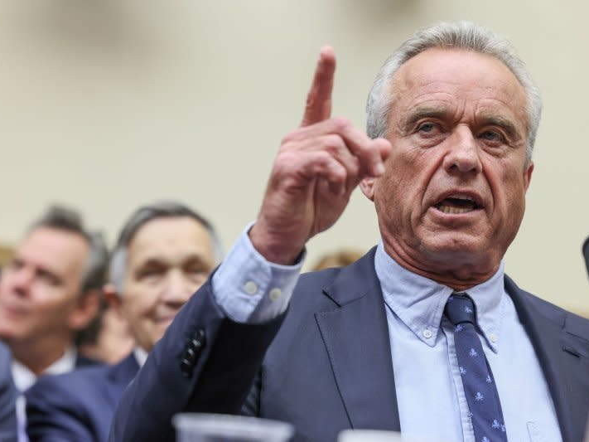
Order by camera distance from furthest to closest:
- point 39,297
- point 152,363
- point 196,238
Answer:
1. point 39,297
2. point 196,238
3. point 152,363

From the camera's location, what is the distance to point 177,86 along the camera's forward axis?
19.4ft

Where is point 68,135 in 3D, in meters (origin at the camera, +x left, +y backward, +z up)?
(1.18, -5.74, 0.45)

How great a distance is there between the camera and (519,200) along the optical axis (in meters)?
2.63

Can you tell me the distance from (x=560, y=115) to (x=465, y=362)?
405 centimetres

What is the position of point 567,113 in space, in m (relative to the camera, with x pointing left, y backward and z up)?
(-1.55, -6.19, 0.61)

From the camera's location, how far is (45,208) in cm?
552

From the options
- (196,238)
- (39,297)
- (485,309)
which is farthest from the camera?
(39,297)

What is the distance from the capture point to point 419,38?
109 inches

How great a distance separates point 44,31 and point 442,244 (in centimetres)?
379

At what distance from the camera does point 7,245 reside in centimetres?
539

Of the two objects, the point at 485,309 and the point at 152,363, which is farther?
the point at 485,309

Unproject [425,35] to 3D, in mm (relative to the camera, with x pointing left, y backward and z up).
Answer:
(-331, -2770, 469)

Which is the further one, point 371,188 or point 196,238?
point 196,238

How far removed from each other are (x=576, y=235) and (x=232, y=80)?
6.81ft

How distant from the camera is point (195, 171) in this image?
585 centimetres

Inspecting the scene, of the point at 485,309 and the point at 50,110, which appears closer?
the point at 485,309

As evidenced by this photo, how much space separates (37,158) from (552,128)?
282 centimetres

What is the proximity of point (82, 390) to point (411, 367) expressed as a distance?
1.76 meters

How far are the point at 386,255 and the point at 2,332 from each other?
116 inches

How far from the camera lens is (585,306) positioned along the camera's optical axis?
5.98 meters

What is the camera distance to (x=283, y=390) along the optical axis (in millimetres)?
2243

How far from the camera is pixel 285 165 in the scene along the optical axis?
1.83 meters
